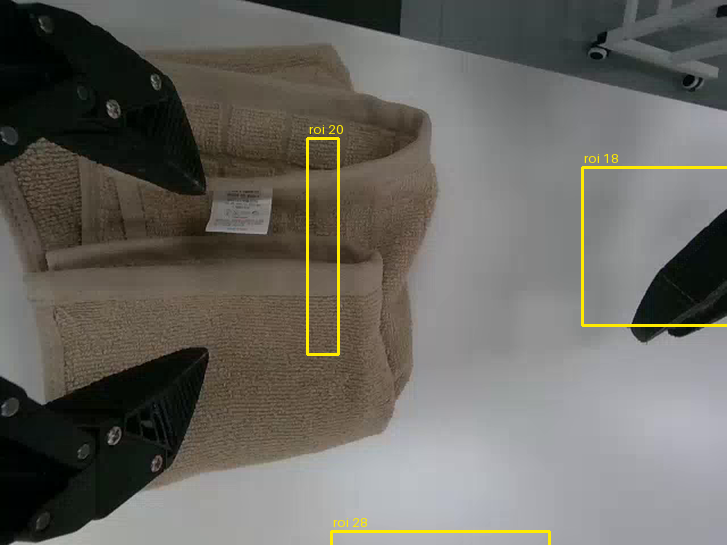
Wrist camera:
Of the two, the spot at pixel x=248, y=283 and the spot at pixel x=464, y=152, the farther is the spot at pixel x=464, y=152.
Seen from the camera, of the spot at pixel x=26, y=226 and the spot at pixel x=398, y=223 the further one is the spot at pixel x=398, y=223.
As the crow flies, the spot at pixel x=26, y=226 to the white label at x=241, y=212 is 94 mm.
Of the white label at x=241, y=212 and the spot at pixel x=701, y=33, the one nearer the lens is the white label at x=241, y=212.
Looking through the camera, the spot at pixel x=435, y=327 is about 320 mm away.
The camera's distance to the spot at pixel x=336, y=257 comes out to 240 mm.
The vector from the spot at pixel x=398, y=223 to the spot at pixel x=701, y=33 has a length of 1714 mm.
